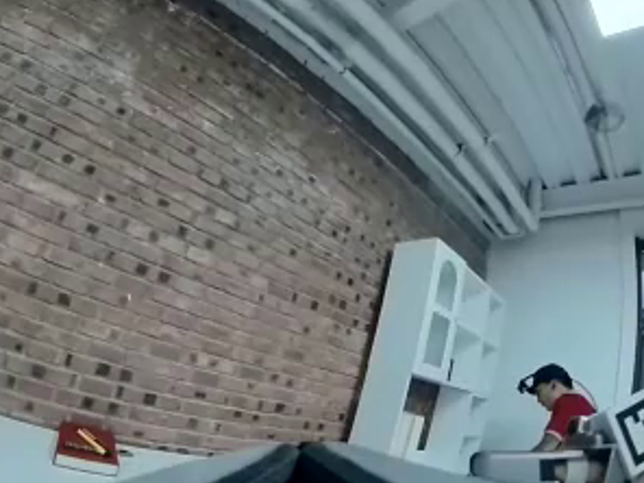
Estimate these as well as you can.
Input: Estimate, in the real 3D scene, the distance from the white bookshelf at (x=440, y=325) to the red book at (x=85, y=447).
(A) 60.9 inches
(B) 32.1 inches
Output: (A) 60.9 inches
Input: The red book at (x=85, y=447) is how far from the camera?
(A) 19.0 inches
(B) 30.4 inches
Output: (B) 30.4 inches
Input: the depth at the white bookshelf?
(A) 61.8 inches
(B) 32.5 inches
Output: (A) 61.8 inches
